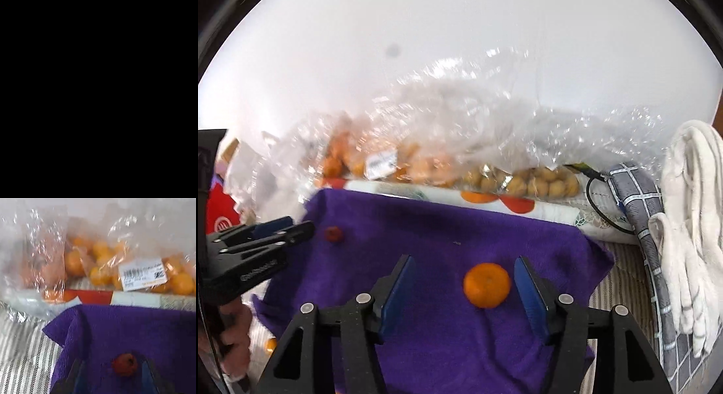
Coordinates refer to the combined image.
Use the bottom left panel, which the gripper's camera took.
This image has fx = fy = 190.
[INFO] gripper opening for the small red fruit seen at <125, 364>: 0.024 m
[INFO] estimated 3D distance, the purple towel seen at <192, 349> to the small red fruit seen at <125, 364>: 0.082 m
